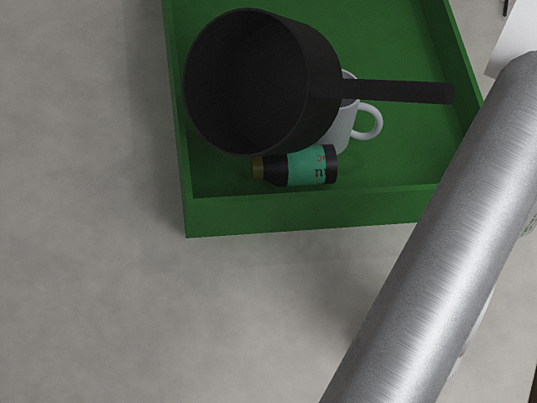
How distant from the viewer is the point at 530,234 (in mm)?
1145

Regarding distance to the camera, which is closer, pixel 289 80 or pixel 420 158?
pixel 289 80

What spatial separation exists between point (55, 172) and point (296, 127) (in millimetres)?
333

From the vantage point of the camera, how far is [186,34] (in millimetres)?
1278

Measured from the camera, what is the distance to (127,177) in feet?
3.721

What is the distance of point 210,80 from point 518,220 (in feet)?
1.841

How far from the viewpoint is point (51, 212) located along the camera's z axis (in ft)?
3.590

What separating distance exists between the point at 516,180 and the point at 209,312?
499 mm

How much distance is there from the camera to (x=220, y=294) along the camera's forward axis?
105.4 cm

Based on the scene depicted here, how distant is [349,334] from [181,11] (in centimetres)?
55.3

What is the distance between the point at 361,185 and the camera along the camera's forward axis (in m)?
1.159

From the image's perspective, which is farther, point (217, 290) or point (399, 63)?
point (399, 63)

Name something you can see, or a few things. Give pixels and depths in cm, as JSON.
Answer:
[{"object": "bottle", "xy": [297, 167], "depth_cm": 110.9}]

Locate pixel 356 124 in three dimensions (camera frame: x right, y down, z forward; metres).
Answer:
(0.120, -0.105, 1.215)

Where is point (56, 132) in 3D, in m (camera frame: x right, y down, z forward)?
(-0.277, -0.090, 1.163)

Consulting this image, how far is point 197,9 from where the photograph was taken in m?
1.308

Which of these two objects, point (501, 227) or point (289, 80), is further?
point (289, 80)

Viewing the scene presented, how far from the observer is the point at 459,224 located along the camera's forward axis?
0.614 m
